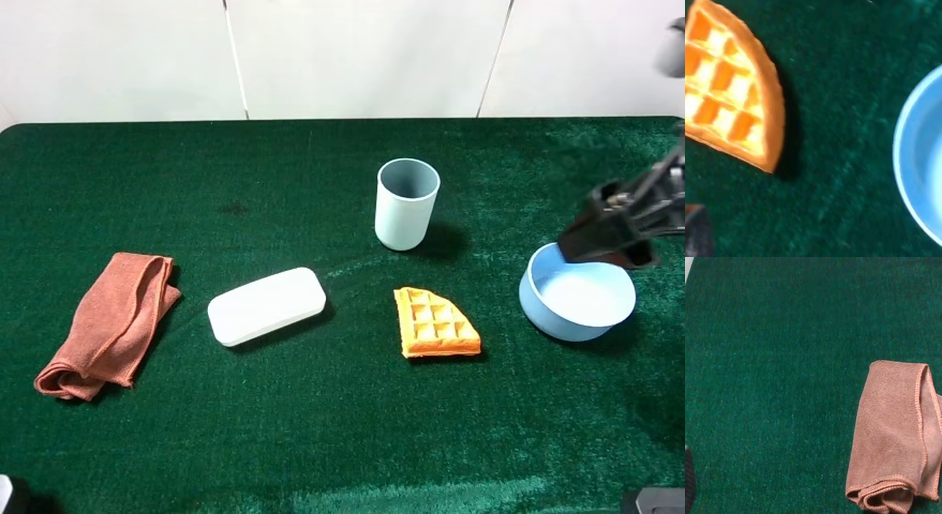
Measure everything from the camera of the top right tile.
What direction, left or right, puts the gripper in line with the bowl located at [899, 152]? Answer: Right
